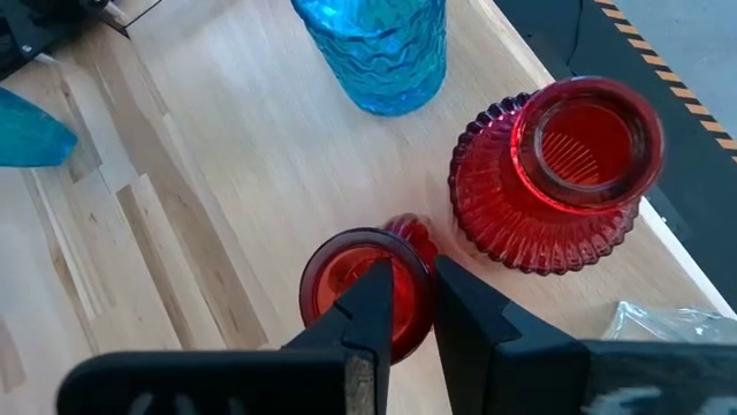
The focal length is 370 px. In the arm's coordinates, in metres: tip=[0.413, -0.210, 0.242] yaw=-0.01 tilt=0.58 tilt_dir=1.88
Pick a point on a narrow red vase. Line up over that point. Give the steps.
Narrow red vase: pixel (405, 304)
Spot straight below the gripper: (411, 271)
Gap right in the image ≈ 0.000 m
Gap up in the image ≈ -0.009 m
Image right, in the arm's axes = (cos(yaw), sin(yaw)) = (cos(-0.01), sin(-0.01)) = (1.000, -0.010)
Image up, in the arm's axes = (-sin(yaw), cos(yaw)) = (0.010, 1.000)
Move = gap right * image right + gap up * image up = 0.000 * (1.000, -0.010) + (-0.009) * (0.010, 1.000) = (0.000, -0.009) m
New position = tip + move = (0.413, -0.210) + (0.000, -0.009) = (0.413, -0.219) m
Length of the move = sqrt(0.000^2 + (-0.009)^2) = 0.009 m
Already lined up (within 0.02 m)? 0.009 < 0.02, so yes
